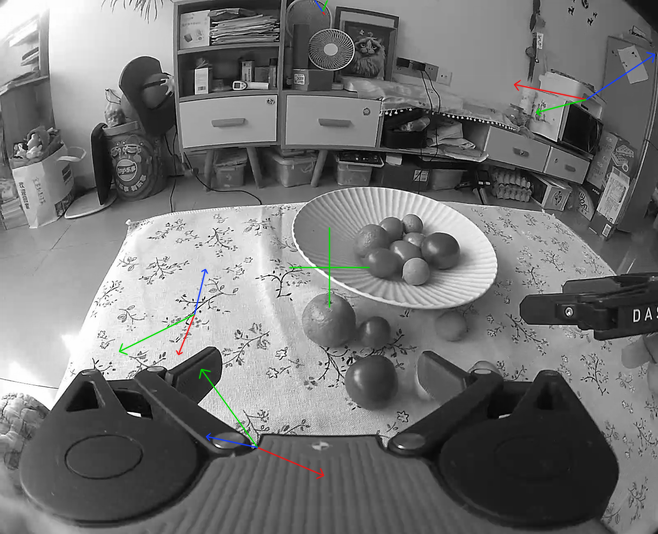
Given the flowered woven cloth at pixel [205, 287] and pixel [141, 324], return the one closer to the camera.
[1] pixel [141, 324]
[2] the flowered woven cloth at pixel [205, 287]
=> [1] pixel [141, 324]
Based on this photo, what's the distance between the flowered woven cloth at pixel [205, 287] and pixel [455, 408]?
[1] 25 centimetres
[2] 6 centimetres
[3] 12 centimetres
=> [1] 25 centimetres
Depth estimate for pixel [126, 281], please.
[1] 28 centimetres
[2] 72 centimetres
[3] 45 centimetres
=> [1] 28 centimetres
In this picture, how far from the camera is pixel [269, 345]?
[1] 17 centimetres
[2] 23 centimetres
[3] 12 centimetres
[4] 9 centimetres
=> [2] 23 centimetres
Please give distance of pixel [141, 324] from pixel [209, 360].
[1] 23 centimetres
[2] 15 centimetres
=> [2] 15 centimetres
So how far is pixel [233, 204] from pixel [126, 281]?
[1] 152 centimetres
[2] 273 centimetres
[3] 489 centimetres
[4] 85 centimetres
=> [4] 85 centimetres
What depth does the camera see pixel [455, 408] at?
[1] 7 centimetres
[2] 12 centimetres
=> [1] 7 centimetres
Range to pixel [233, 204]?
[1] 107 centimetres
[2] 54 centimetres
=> [1] 107 centimetres
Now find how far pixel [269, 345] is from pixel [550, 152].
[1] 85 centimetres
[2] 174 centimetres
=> [2] 174 centimetres
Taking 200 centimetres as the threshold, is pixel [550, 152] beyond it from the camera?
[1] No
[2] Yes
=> [1] No
